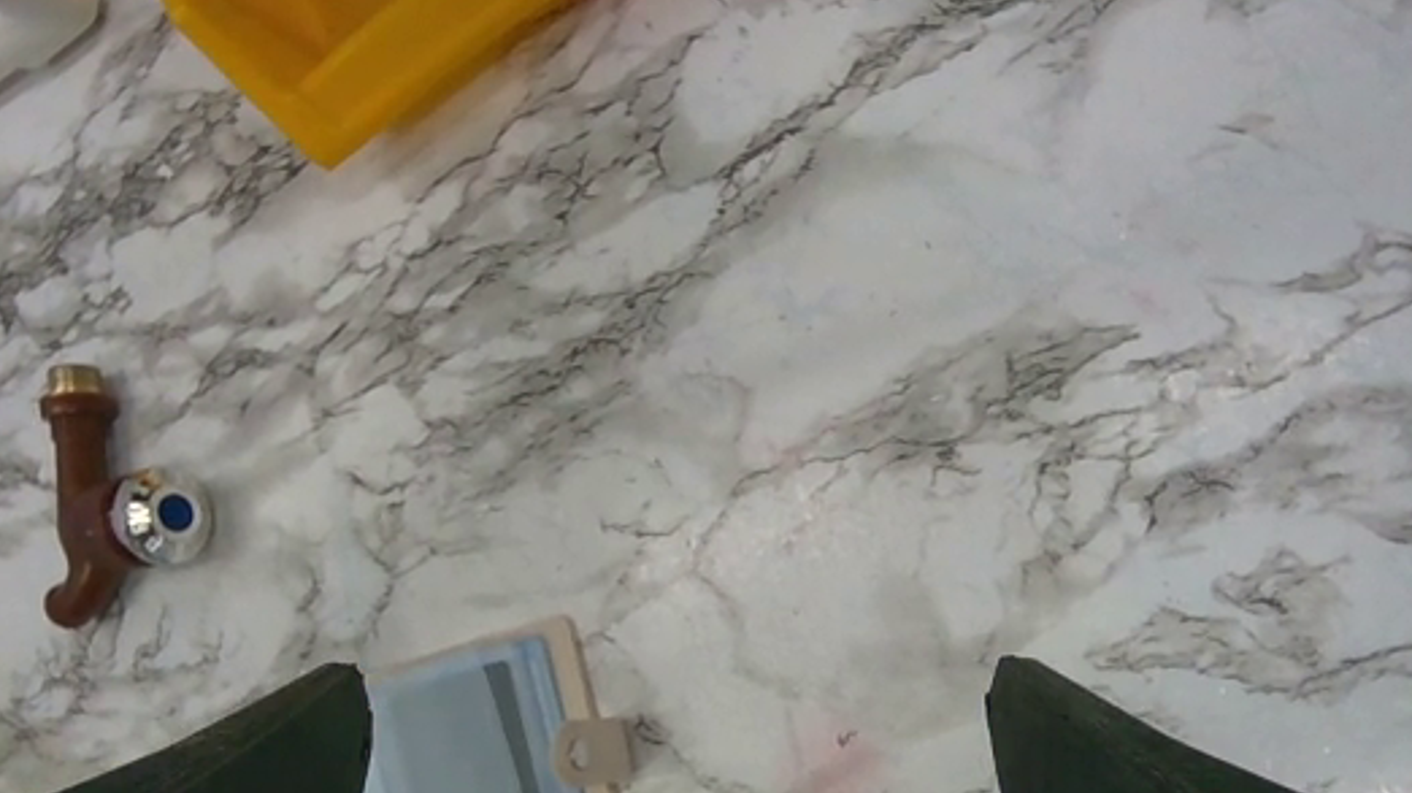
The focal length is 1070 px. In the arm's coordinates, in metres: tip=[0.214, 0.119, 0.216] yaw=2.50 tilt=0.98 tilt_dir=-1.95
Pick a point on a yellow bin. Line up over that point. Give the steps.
Yellow bin: at (444, 4)
Where the gripper would land: (928, 646)
Offset right in the picture ≈ -0.149 m
Offset up in the picture ≈ 0.218 m
Picture right, in the arm's axes = (cos(yaw), sin(yaw)) = (cos(2.50), sin(2.50)) = (-0.801, 0.598)
Picture up, in the arm's axes = (-sin(yaw), cos(yaw)) = (-0.598, -0.801)
Move = offset right · picture right + offset up · picture up = -0.149 · (-0.801, 0.598) + 0.218 · (-0.598, -0.801) = (-0.011, -0.264) m
Goal = tip + move = (0.214, 0.119) + (-0.011, -0.264) = (0.203, -0.145) m
Distance to move = √((-0.011)² + (-0.264)²) = 0.264 m
Lined up before moving (within 0.02 m)? 0.264 ≥ 0.02, so no
